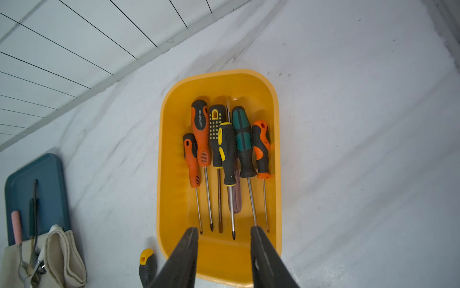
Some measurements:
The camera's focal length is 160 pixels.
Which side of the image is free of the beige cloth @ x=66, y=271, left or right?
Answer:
Right
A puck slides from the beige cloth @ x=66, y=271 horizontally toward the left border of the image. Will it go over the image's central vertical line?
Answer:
No
